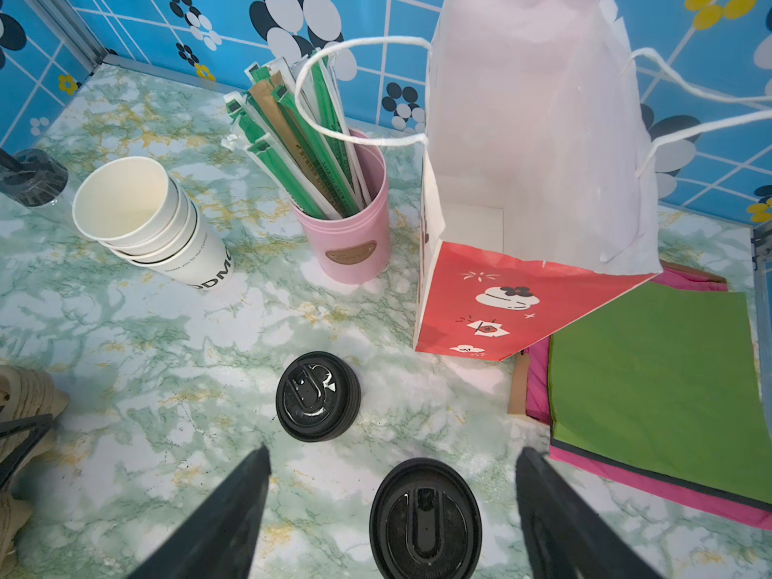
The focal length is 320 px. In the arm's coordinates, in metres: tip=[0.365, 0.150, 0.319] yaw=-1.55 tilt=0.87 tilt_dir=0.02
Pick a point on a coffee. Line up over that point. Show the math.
Coffee: at (426, 519)
Where the gripper would land: (385, 436)
Error right in the picture ≈ 0.030 m
Error up in the picture ≈ -0.052 m
Picture right, in the arm's axes = (cos(yaw), sin(yaw)) = (cos(-1.55), sin(-1.55)) = (0.021, -1.000)
Picture up, in the arm's axes = (-sin(yaw), cos(yaw)) = (1.000, 0.021)
Move = error right · picture right + error up · picture up = 0.030 · (0.021, -1.000) + (-0.052) · (1.000, 0.021) = (-0.051, -0.031) m
Goal = tip + move = (0.365, 0.150) + (-0.051, -0.031) = (0.314, 0.119) m
Length of the move = √((-0.051)² + (-0.031)²) = 0.060 m
Lined up to begin with (within 0.02 m)? 0.060 ≥ 0.02, so no
